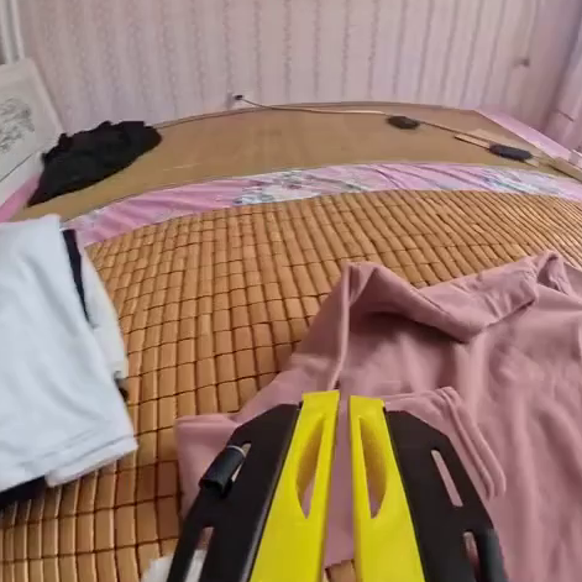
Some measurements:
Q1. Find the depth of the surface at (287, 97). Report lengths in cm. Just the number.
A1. 150.7

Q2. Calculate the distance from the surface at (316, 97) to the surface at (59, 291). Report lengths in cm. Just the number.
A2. 154.7

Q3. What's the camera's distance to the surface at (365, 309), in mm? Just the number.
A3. 401

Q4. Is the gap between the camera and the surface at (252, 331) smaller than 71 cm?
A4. yes

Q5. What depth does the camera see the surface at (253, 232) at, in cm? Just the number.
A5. 61.9

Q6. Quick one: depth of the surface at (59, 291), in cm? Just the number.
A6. 29.9

